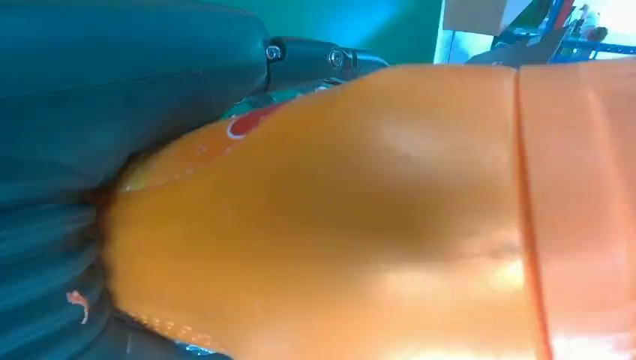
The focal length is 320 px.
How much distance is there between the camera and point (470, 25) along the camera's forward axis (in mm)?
674
